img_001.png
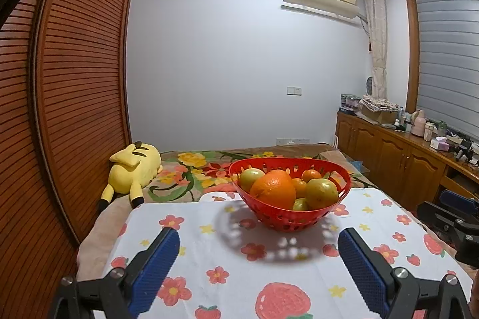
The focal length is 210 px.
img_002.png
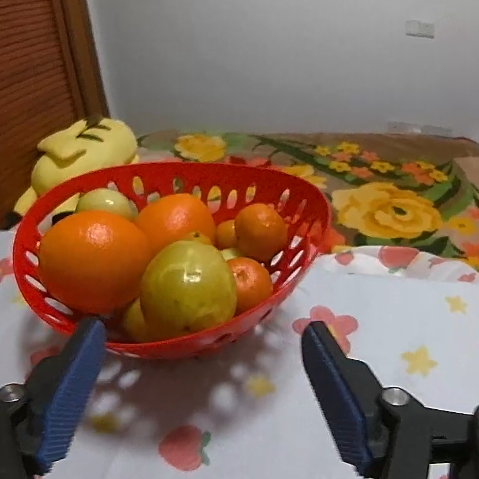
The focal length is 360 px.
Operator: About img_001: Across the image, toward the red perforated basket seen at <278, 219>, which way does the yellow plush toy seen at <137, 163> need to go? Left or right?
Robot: right
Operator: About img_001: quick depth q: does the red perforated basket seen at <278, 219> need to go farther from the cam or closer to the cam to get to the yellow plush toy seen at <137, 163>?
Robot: farther
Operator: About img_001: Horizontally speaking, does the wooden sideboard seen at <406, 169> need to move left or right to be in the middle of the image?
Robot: left
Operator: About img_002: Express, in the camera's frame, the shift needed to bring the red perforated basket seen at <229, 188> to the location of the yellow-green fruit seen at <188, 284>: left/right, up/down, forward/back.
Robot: 3.4 centimeters left, 7.0 centimeters down and 16.5 centimeters back
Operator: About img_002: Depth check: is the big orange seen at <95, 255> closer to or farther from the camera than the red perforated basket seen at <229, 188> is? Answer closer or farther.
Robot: closer
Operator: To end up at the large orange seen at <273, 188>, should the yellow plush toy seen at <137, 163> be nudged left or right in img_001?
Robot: right
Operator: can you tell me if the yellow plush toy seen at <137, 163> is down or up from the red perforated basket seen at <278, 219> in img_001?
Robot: up
